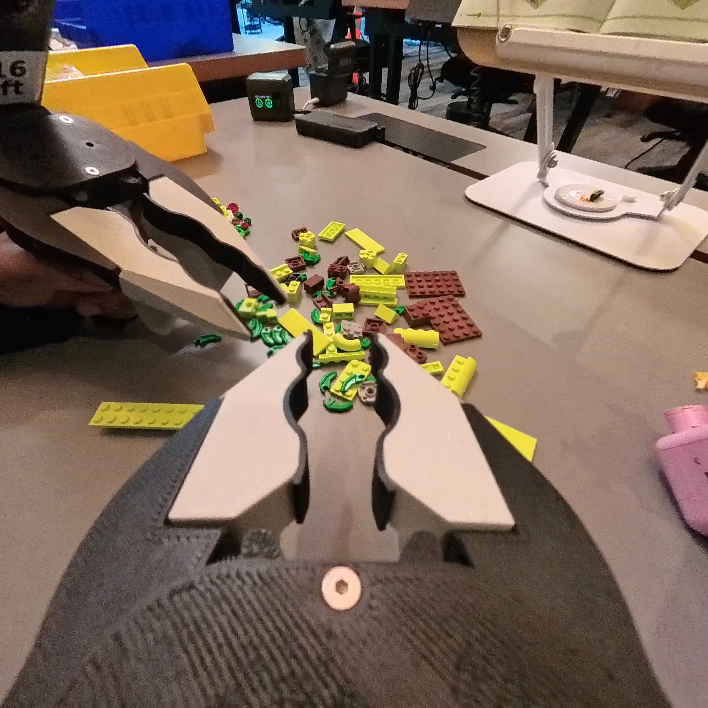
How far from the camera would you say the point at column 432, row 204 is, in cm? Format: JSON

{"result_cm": 39.3}

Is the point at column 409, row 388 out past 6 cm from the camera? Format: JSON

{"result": true}

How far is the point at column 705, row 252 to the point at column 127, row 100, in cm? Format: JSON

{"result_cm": 65.5}

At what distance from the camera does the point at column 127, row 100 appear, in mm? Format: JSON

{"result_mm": 394}

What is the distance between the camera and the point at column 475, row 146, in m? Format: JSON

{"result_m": 0.523}

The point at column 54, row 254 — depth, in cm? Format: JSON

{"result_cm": 14.4}

